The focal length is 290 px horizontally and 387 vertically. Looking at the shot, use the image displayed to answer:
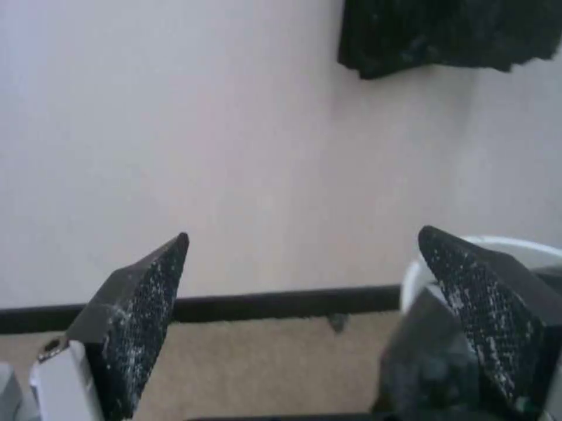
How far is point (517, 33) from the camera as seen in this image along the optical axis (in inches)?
16.54

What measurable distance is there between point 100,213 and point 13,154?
0.16 m

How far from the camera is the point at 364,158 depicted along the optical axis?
53.8 cm

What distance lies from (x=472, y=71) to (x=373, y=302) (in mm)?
397

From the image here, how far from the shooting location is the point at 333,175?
1.800 ft

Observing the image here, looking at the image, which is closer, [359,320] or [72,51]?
[72,51]

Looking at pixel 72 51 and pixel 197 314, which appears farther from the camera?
pixel 197 314

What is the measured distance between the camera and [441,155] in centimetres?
53.9

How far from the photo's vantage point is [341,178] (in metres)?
0.55

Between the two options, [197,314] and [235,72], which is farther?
[197,314]

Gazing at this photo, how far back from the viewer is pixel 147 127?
502mm

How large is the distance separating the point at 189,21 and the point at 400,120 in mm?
379

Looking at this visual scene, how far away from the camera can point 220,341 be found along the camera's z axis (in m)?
0.61

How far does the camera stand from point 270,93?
48.8cm

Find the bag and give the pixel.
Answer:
[422, 363]

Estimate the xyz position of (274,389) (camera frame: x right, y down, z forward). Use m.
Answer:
(-0.013, 0.246, 0.525)

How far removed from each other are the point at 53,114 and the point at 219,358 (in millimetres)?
451

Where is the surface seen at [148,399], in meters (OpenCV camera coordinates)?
(-0.242, 0.256, 0.514)
